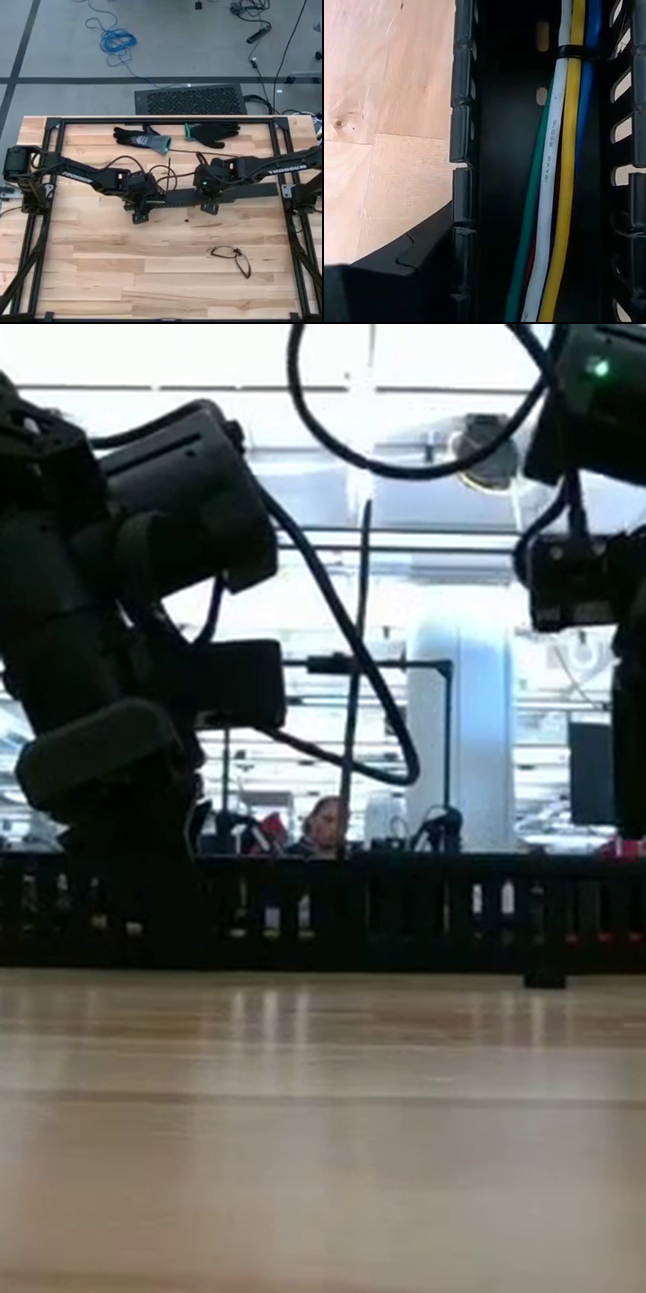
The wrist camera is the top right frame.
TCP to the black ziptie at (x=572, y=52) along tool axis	14 millimetres
